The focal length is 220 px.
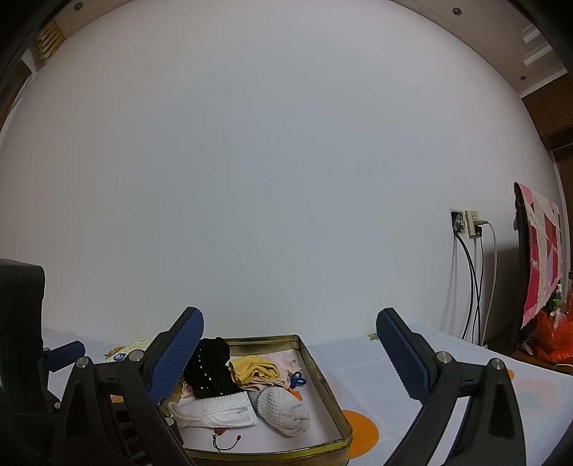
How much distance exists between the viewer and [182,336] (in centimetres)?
8.8

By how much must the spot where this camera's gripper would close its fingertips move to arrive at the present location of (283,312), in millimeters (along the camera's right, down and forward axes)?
(-10, 118, 367)

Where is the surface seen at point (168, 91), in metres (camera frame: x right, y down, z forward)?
(-0.326, -0.426, 0.425)

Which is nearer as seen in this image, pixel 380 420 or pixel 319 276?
pixel 380 420

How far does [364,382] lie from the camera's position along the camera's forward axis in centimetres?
31.8

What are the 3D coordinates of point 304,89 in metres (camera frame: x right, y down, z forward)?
(0.046, -0.419, 0.475)

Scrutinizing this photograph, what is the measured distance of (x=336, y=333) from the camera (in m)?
0.517

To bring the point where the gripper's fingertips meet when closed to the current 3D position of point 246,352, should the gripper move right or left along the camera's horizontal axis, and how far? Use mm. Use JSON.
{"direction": "left", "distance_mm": 89}

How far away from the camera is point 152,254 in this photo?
450mm

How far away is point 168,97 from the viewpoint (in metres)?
0.426

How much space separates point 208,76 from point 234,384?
683 mm

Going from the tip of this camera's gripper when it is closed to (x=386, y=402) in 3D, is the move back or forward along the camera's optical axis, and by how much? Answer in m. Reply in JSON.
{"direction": "forward", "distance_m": 0.119}

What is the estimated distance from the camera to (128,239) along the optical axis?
438 mm

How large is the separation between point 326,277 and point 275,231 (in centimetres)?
16.1

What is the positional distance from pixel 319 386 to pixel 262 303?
0.270 metres

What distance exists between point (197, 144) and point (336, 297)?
501 millimetres

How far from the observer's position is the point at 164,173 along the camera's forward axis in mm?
448

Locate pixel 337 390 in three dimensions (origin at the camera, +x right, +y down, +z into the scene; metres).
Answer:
(0.083, 0.241, 0.302)

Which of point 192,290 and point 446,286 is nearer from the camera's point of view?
point 192,290

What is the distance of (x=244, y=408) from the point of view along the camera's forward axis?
19.1cm

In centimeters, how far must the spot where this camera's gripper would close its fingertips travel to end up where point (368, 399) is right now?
27.5

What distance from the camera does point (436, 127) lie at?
1.765 feet

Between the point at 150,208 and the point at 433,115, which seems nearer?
the point at 150,208

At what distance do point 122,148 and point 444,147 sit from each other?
0.983 metres

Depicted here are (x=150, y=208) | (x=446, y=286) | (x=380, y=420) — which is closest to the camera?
(x=380, y=420)

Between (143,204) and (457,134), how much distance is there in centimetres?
104.1

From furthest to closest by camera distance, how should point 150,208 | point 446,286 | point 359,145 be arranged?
point 446,286 → point 359,145 → point 150,208
